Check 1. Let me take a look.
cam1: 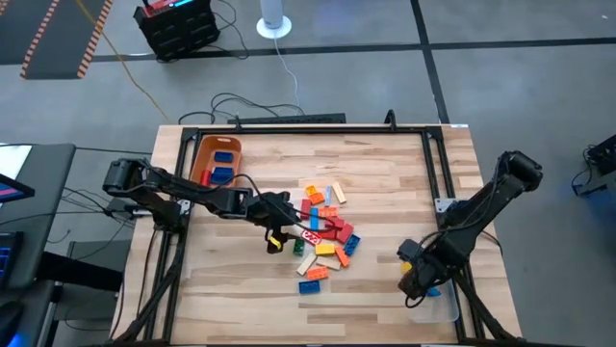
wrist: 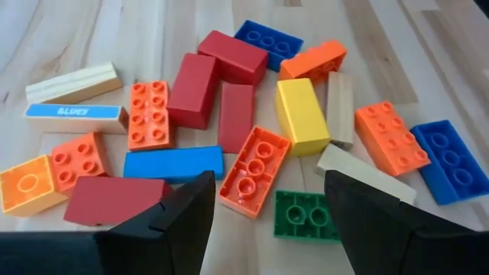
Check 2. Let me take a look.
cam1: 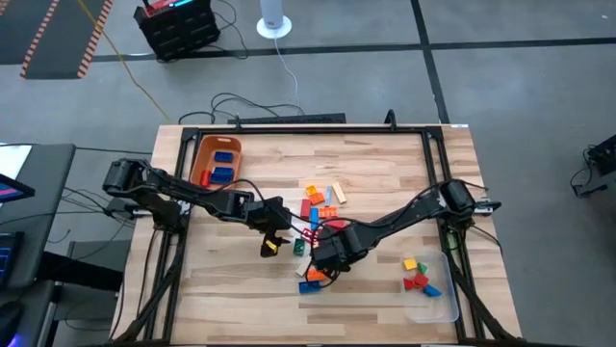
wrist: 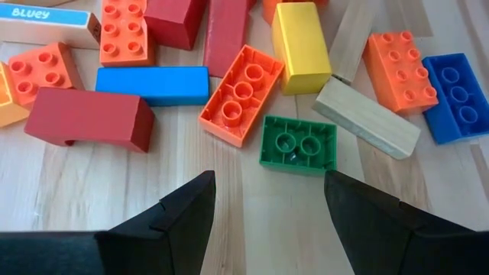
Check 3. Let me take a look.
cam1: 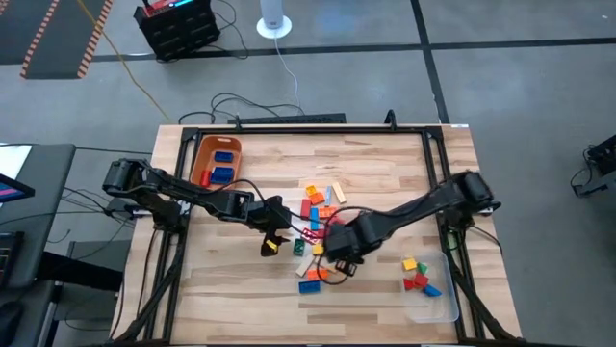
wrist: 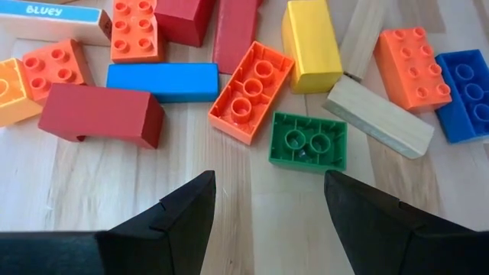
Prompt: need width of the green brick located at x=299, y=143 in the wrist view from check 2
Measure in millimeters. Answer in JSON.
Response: {"value_mm": 33}

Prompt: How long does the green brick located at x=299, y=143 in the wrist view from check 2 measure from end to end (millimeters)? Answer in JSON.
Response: {"value_mm": 47}

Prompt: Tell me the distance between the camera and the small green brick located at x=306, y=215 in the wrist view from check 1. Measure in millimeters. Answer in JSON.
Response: {"value_mm": 172}

